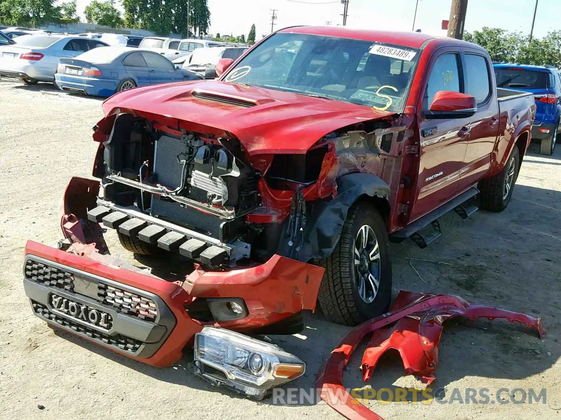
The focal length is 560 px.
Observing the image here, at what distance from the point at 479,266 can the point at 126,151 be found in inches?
137

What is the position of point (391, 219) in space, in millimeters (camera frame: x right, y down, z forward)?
(851, 74, 4312)

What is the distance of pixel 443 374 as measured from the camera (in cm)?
348

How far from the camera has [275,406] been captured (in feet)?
10.1

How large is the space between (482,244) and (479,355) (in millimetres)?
2576

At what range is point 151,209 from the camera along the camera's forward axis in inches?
149

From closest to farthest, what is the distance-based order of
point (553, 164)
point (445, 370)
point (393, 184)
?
point (445, 370) < point (393, 184) < point (553, 164)

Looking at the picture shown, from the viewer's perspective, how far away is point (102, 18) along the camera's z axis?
214 ft

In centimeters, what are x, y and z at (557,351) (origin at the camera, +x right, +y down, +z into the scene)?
(190, 97, 387)

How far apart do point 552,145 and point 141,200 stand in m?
10.8

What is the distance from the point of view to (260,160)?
3.30 meters

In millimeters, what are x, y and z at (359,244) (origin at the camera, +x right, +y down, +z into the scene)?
(541, 233, 3830)

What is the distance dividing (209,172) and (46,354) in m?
1.46

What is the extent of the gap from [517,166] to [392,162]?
4.25 metres

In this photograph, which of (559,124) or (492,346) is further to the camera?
(559,124)

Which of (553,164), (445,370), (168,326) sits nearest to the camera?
(168,326)

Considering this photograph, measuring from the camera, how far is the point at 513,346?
3.88 metres

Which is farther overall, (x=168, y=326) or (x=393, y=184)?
(x=393, y=184)

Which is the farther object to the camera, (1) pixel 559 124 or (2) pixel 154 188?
(1) pixel 559 124

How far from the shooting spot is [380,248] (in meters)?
4.09

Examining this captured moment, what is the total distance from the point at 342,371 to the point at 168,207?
1.51 metres

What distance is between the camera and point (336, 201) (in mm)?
3479

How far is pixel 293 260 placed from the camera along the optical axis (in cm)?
304
